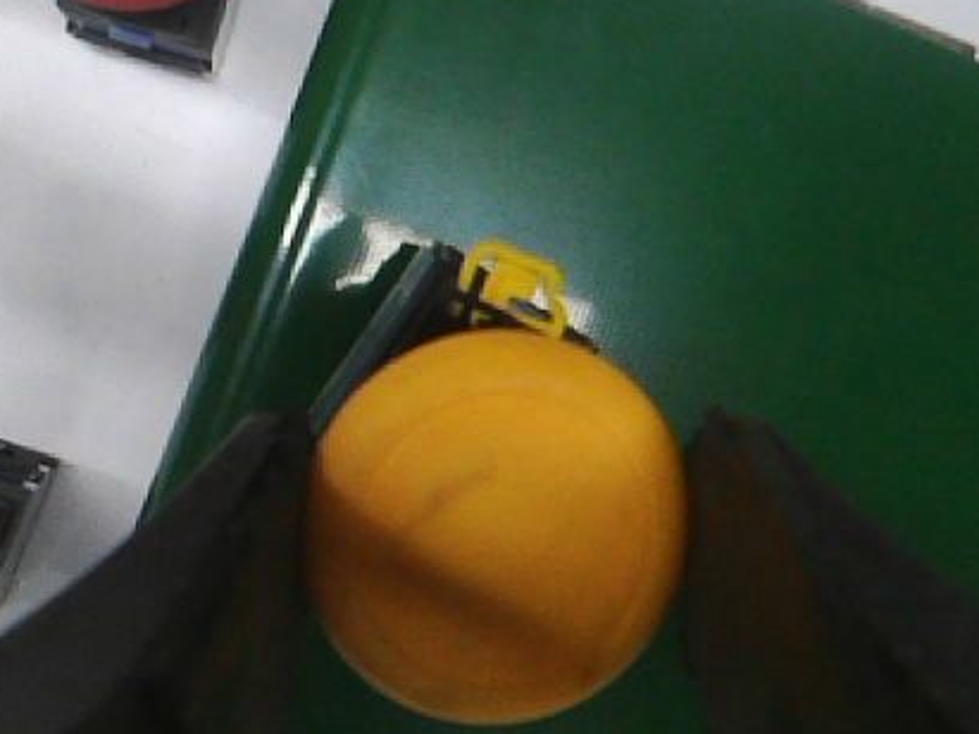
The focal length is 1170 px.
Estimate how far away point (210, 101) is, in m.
0.26
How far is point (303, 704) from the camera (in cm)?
18.8
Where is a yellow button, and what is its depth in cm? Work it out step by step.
Position in the image: (501, 508)
Edge pixels: (497, 330), (497, 723)
Span in pixels = 723 − 330 = 393 px
True span ≈ 4.1 cm
Depth = focal length × true span / span in pixels = 1170 × 4.1 / 393 = 12.2 cm
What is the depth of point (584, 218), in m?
0.20
